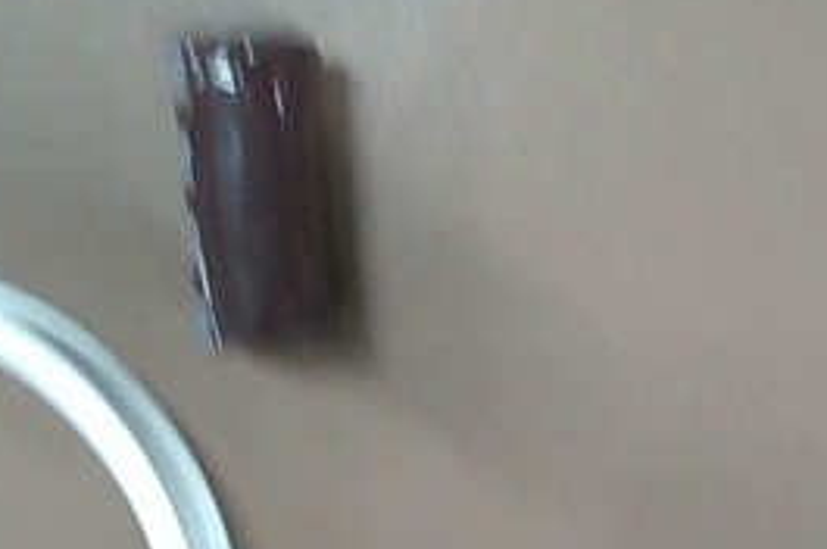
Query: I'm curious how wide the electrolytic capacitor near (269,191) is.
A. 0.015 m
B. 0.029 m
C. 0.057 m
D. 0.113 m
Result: B
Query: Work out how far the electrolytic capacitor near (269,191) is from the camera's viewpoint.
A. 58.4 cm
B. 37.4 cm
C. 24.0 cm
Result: C
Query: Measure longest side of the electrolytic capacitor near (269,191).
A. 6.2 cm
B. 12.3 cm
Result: A
